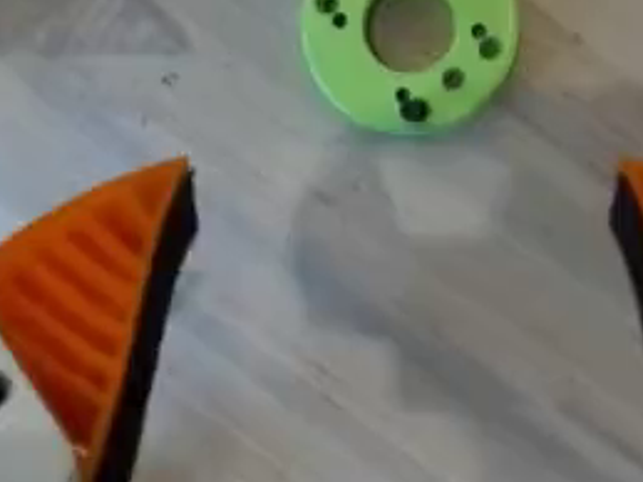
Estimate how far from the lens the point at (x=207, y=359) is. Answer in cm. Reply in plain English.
42.0 centimetres, roughly.
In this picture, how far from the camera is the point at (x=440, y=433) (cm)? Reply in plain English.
The depth is 41.3 centimetres.
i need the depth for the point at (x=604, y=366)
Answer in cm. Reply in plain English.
I'd say 39.8 centimetres.
